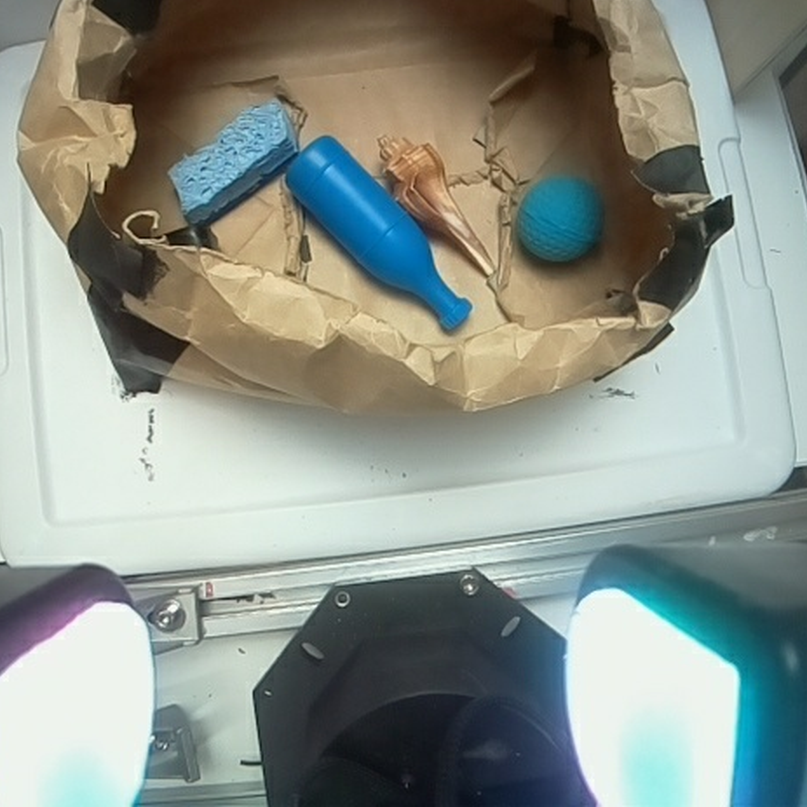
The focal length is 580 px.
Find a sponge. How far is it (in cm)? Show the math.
Position in the image: (236, 161)
Endpoints: (180, 205), (290, 119)
Size in the image = √((290 − 180)² + (205 − 119)²) = 140 px
Physical size ≈ 6.7 cm
Distance from the camera = focal length × physical size / size in the image = 580 × 6.7 / 140 = 27.8 cm
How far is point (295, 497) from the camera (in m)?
0.284
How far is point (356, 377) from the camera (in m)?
0.188
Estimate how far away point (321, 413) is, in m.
0.286
